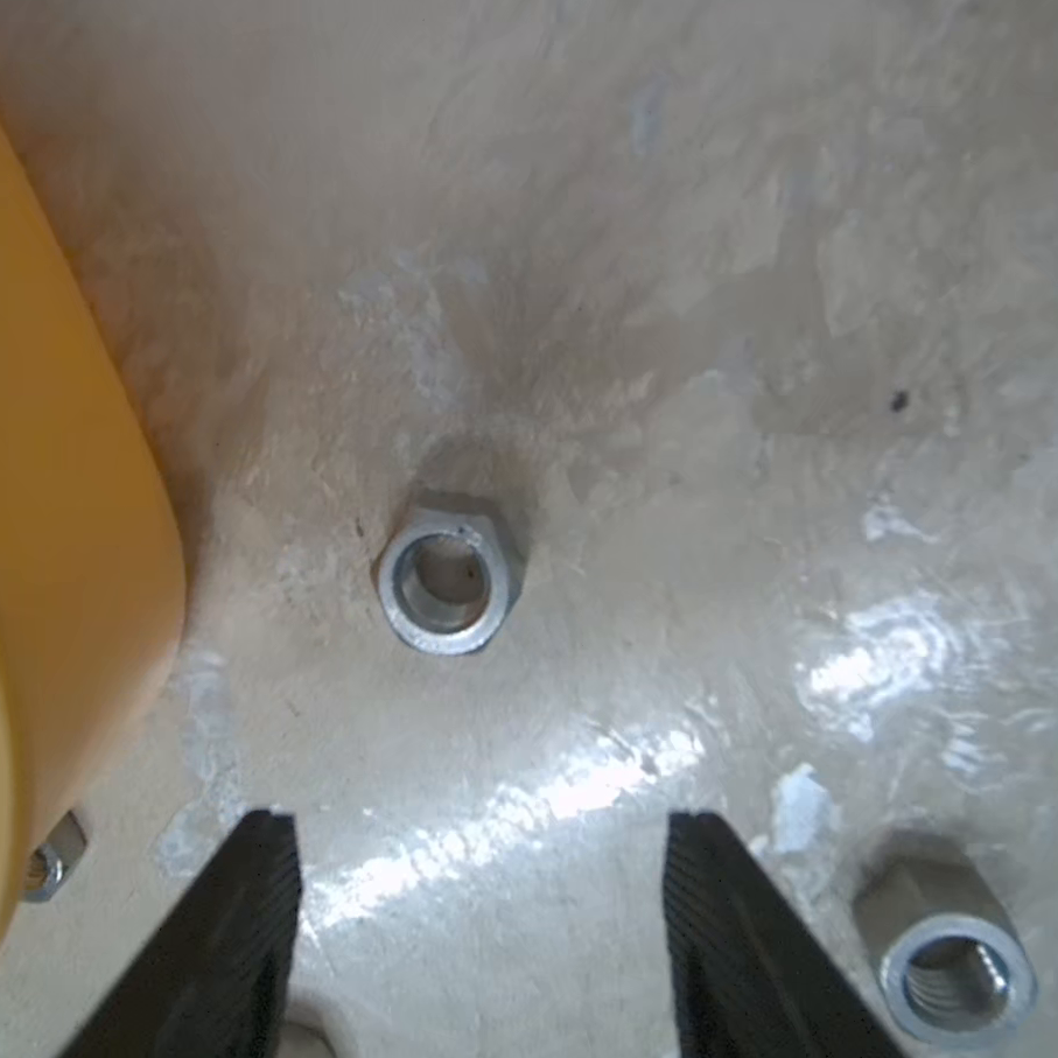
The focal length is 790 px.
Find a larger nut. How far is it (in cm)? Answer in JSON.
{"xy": [450, 566], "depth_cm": 15.0}
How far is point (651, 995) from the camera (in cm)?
15.6
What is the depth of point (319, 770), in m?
0.16
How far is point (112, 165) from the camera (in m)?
0.15
